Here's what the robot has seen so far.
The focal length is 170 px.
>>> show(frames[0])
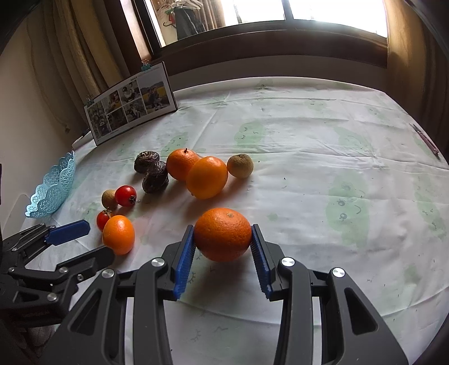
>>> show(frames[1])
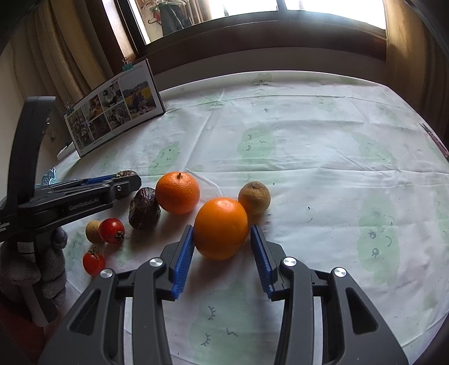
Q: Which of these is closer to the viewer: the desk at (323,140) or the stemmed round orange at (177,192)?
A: The stemmed round orange.
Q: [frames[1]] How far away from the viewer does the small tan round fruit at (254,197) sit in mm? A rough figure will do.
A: 123 mm.
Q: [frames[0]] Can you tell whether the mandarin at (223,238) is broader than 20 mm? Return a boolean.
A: True
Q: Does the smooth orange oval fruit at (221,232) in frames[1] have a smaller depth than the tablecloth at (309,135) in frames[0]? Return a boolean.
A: True
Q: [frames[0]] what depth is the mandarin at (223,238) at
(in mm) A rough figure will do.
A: 102 mm.
